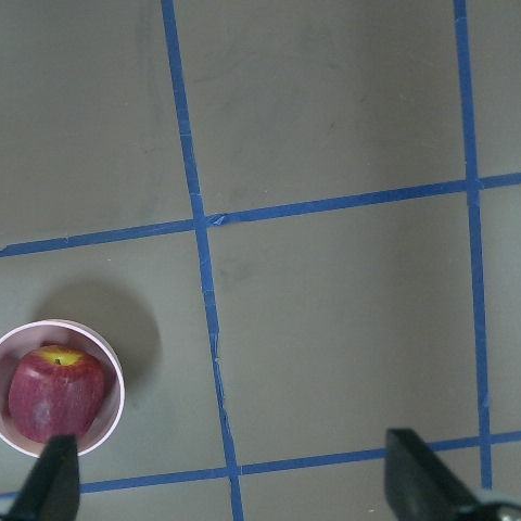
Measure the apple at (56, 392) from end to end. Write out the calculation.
Physical span ≈ 8.0 cm
Edges: (40, 441), (71, 347)
Span in the image = √((71 − 40)² + (441 − 347)²) = 99 px
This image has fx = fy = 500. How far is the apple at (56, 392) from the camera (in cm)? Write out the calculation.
Distance = focal length × physical span / span in the image = 500 × 8.0 / 99 = 40.4 cm
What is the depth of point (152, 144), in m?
0.432
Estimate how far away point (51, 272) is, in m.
0.453
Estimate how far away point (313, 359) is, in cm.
45.8
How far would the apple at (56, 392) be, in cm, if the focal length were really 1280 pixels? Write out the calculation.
Distance = focal length × physical span / span in the image = 1280 × 8.0 / 99 = 103.4 cm
